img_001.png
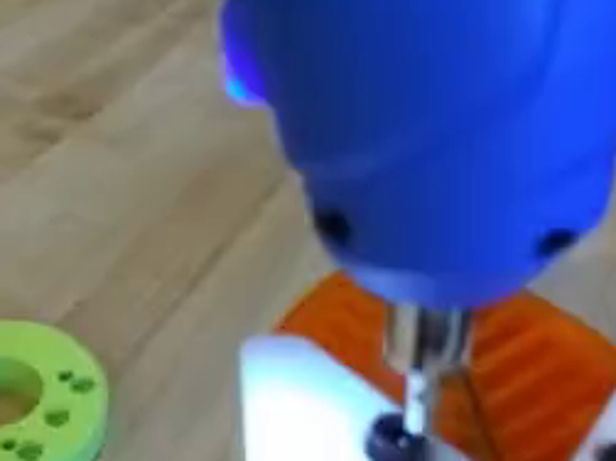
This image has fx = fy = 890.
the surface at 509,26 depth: 8.2 cm
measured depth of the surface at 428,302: 10.4 cm
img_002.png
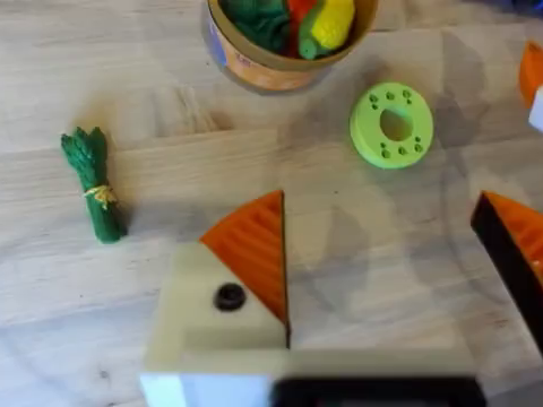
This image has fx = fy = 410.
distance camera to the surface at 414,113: 43.3 cm
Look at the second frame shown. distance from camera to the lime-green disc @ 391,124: 43.8 cm
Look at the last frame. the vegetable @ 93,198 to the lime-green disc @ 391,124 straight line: 30.3 cm
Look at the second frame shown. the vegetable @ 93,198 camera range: 35.5 cm
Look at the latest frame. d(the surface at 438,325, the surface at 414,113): 22.5 cm
